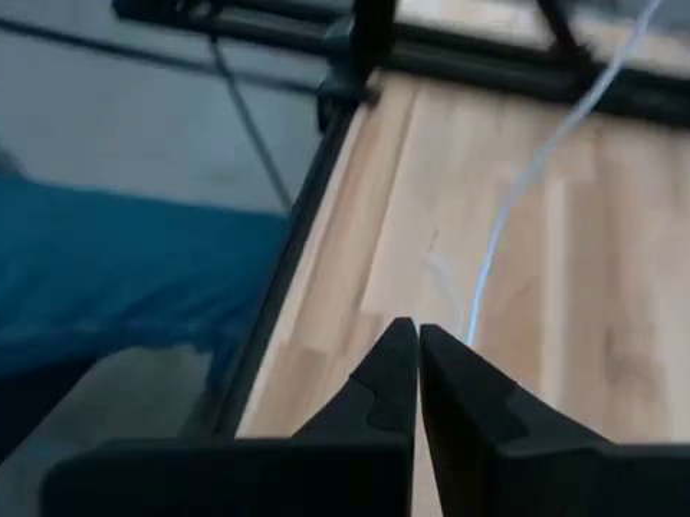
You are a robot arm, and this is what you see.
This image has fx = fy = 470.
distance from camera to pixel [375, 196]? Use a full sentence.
Looking through the camera, pixel [375, 196] is about 38.7cm away.
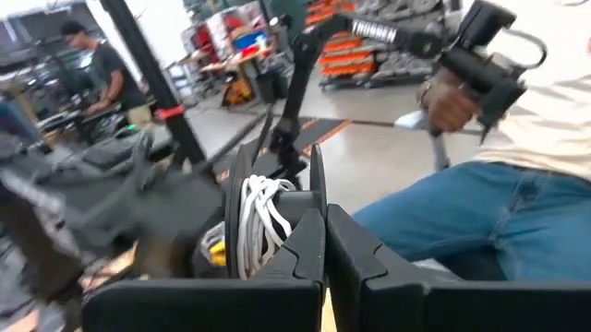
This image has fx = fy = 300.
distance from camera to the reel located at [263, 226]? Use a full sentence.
Looking through the camera, the reel located at [263, 226] is about 11.7cm away.
